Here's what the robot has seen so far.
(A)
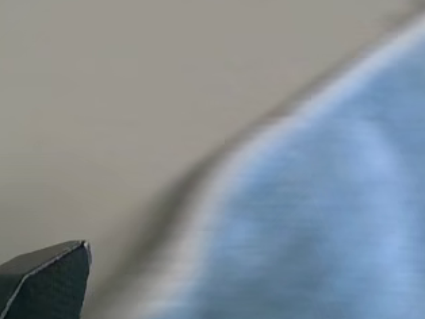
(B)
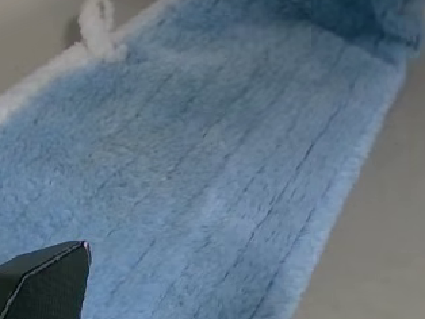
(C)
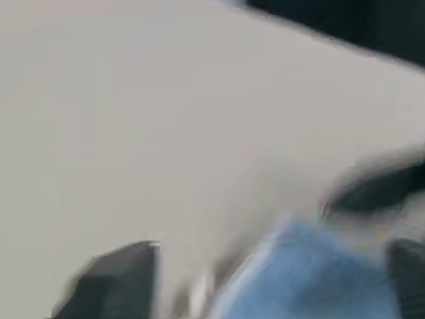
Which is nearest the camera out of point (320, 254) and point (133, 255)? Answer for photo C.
The nearer one is point (133, 255).
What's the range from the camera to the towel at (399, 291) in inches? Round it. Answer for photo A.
The depth is 6 in.
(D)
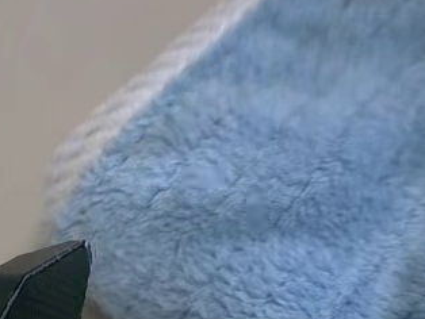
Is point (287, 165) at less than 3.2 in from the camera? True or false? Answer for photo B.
false
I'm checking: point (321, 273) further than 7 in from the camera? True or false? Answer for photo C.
true
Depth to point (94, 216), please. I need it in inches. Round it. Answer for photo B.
6 in from the camera.
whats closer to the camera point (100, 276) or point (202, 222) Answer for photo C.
Point (100, 276) is in front.
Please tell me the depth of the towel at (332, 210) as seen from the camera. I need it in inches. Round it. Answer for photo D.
It's roughly 4 in from the lens.
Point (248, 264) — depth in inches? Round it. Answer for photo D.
Estimated at 4 in.
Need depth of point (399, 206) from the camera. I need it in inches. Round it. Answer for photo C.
9 in or so.
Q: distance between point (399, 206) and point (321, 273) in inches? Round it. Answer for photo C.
roughly 2 in
